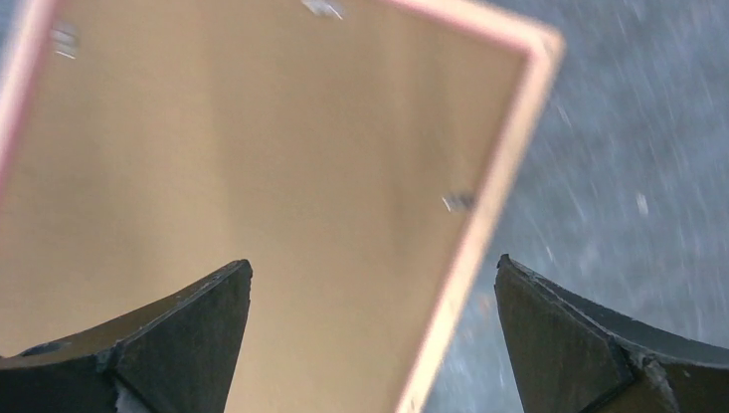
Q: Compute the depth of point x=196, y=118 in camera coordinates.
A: Roughly 30.0 centimetres from the viewpoint.
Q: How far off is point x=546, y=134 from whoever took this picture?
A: Approximately 28.8 centimetres.
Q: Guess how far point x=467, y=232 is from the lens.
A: That's 29.1 centimetres.
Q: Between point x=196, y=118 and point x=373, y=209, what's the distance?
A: ~13.6 centimetres
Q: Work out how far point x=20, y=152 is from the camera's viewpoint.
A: Approximately 30.7 centimetres.
